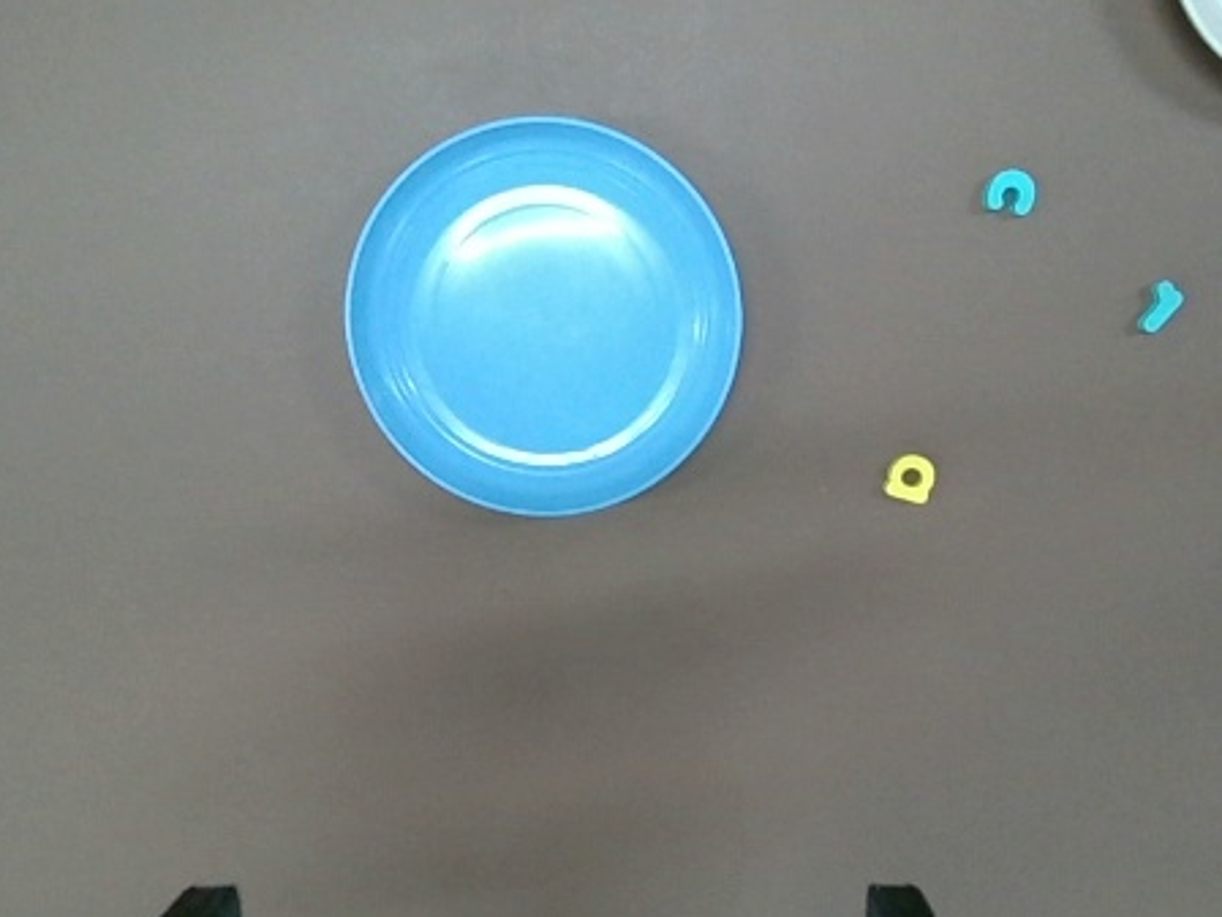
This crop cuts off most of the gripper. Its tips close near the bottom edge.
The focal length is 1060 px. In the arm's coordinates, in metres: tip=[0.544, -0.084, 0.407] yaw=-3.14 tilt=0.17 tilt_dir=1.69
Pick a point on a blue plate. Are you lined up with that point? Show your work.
Blue plate: pixel (545, 295)
Spot straight below the gripper: (586, 431)
Gap right in the image ≈ -0.019 m
Gap up in the image ≈ 0.070 m
Image right, in the arm's axes = (cos(yaw), sin(yaw)) = (cos(-3.14), sin(-3.14)) = (-1.000, -0.002)
Image up, in the arm's axes = (-sin(yaw), cos(yaw)) = (0.002, -1.000)
Move = gap right * image right + gap up * image up = -0.019 * (-1.000, -0.002) + 0.070 * (0.002, -1.000) = (0.019, -0.070) m
Goal = tip + move = (0.544, -0.084) + (0.019, -0.070) = (0.563, -0.154) m
Length of the move = sqrt(0.019^2 + (-0.070)^2) = 0.073 m
Lined up (within 0.02 m)? 0.073 >= 0.02, so no
